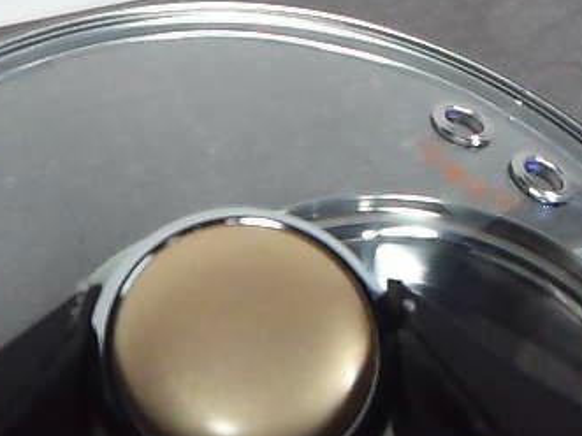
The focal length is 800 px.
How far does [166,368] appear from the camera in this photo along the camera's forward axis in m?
0.107

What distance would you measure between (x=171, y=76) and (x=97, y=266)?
57 millimetres

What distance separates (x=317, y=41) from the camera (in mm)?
217

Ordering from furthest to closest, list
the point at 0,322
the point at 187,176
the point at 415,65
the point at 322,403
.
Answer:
1. the point at 415,65
2. the point at 187,176
3. the point at 0,322
4. the point at 322,403

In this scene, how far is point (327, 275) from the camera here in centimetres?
11.6

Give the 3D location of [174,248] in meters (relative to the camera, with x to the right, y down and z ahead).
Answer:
(-0.017, 0.005, 0.117)

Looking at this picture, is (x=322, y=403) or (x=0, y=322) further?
(x=0, y=322)

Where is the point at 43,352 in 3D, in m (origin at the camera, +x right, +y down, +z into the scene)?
(-0.032, 0.017, 0.104)

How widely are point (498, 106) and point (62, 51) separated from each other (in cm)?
11.5

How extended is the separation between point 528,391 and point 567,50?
70.8 cm

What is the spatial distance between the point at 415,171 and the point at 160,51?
7.4 cm

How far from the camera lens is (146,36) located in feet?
0.692

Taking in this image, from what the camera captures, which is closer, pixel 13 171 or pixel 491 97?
pixel 13 171

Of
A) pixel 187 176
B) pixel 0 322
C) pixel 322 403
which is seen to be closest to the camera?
pixel 322 403

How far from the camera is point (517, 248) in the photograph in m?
0.187

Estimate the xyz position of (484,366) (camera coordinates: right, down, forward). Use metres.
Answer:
(0.024, 0.018, 0.103)

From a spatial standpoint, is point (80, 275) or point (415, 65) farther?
point (415, 65)

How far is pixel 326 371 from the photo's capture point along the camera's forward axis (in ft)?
0.356

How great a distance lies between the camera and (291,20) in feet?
0.719

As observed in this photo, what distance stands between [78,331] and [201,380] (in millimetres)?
19

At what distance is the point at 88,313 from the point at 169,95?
3.87 inches

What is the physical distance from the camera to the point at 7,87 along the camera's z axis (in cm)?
19.8

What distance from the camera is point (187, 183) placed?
19.4cm
